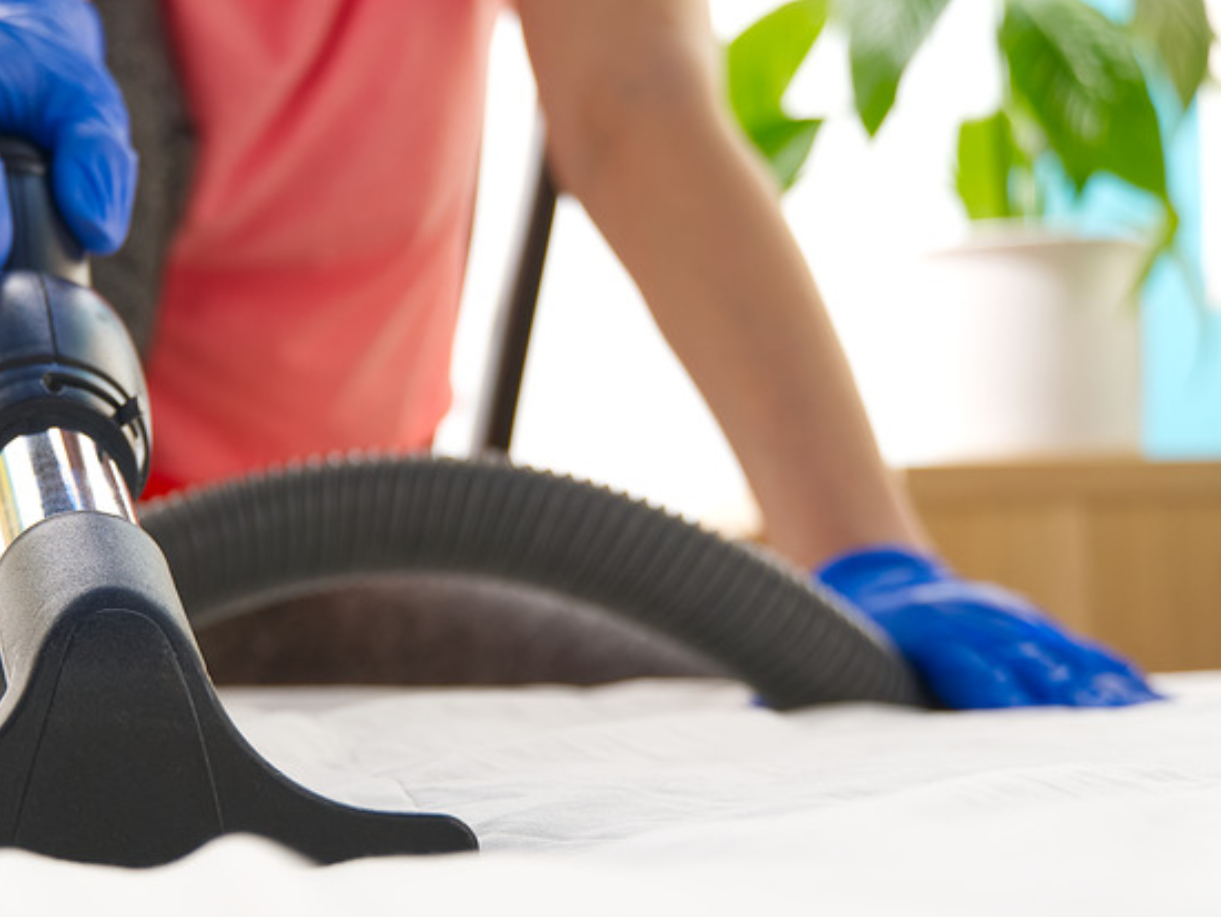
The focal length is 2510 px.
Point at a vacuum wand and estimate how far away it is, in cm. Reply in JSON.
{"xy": [45, 602], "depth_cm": 61.4}
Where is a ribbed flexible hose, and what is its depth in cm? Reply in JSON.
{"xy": [525, 549], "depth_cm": 88.3}
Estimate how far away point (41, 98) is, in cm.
80.4
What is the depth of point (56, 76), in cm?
80.4
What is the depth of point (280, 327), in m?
1.317
